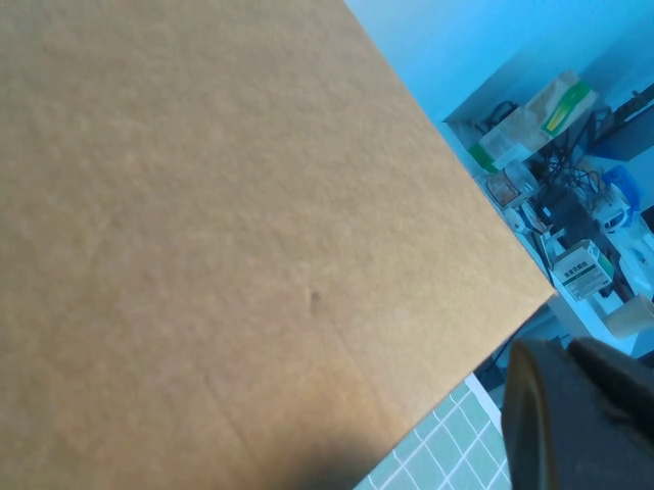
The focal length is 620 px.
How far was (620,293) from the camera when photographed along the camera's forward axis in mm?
1283

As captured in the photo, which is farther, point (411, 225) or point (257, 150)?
point (411, 225)

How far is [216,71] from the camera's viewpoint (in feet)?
0.440

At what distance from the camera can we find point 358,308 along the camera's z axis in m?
0.117

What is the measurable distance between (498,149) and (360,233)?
3.979 feet

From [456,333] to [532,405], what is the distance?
4.0cm

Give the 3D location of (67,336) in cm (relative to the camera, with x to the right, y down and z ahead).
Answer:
(-3.1, 1.0, 7.4)

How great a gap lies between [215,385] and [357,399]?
2.8 cm

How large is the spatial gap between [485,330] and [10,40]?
0.368 feet

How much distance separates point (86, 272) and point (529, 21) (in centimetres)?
105.9

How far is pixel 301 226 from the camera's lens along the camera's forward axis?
0.395 ft

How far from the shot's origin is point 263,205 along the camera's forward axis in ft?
0.380

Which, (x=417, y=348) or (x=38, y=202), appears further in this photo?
(x=417, y=348)

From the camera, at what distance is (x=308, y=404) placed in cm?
9.4

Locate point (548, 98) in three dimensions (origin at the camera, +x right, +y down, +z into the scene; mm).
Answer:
(436, -305, 1249)

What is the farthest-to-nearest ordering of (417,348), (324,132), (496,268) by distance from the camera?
(496,268) > (324,132) > (417,348)

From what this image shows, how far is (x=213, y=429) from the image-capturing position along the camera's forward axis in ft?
0.262

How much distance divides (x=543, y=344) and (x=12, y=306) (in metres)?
0.086

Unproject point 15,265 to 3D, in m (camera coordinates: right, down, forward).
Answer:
(-0.037, 0.002, 0.075)

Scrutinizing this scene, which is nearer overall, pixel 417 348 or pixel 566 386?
pixel 566 386

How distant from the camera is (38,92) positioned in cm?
9.4

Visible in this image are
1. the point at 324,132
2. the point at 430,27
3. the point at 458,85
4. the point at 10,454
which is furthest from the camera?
the point at 458,85

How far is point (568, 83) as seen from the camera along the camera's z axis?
1.228m
